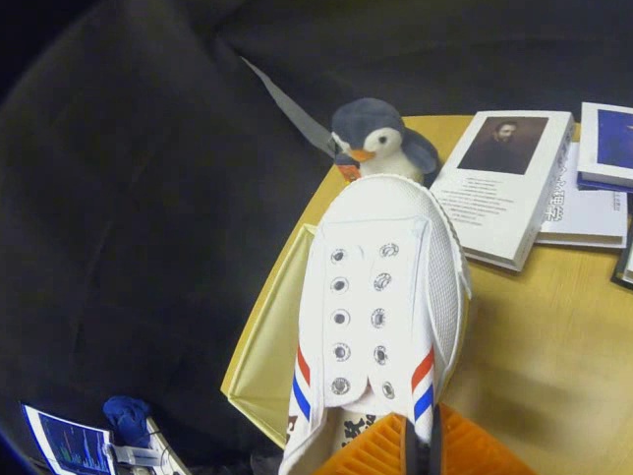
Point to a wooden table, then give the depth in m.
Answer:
[621,406], 0.183 m

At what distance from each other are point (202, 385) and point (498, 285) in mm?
1121

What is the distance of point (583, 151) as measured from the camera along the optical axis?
11.29 inches

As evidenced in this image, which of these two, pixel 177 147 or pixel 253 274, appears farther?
pixel 253 274

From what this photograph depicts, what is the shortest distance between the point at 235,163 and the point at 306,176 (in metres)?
0.281

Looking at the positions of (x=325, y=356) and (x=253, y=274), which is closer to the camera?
(x=325, y=356)

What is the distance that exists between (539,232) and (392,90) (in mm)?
607

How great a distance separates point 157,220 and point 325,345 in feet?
3.217

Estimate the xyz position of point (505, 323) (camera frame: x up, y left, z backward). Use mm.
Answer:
(-121, -232, -338)

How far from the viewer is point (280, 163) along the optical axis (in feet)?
3.735

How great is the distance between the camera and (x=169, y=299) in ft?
3.270

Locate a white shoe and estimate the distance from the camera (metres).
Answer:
[375, 308], 0.132 metres

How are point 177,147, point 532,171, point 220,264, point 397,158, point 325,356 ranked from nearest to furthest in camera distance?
point 325,356 → point 532,171 → point 397,158 → point 177,147 → point 220,264

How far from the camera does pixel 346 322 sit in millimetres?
138

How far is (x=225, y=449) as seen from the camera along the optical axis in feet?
3.704

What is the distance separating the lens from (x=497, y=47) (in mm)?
443

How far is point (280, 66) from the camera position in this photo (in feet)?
2.938

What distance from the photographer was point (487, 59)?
0.485 m

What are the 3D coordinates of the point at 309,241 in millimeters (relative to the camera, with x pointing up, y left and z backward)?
(-5, 10, -410)
